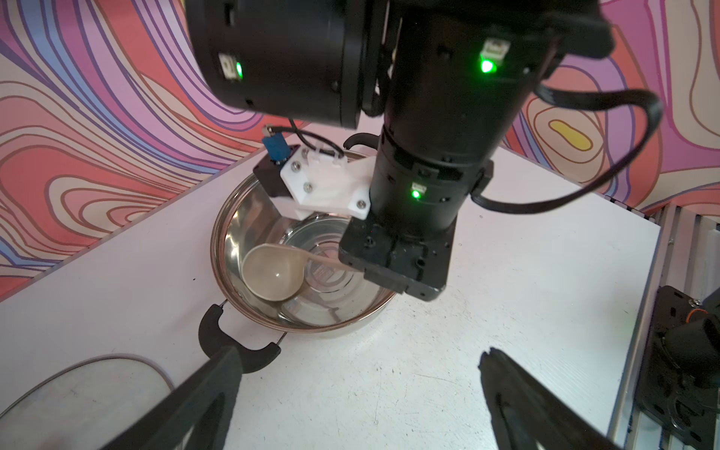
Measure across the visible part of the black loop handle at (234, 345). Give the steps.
True size: about 7.9 cm
Endpoints: (200, 322), (265, 366)
Size in the image = sqrt((265 - 200)^2 + (366 - 322)^2) = 78 px
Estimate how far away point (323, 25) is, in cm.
7.9
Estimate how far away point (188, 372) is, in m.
0.328
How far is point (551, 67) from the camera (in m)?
0.091
